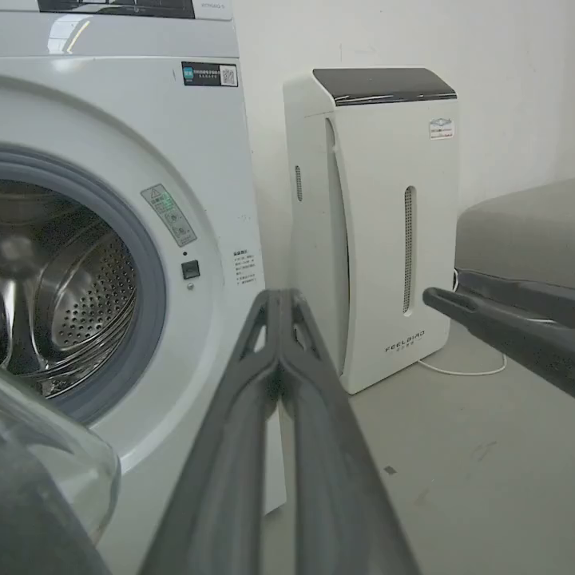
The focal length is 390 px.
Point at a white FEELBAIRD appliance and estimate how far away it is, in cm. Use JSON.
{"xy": [370, 114], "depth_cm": 76.9}
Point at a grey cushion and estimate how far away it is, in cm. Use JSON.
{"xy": [569, 232], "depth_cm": 104.6}
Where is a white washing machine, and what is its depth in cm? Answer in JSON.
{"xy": [15, 130], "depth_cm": 37.2}
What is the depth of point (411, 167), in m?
0.848
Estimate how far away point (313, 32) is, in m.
1.048
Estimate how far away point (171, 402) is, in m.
0.526
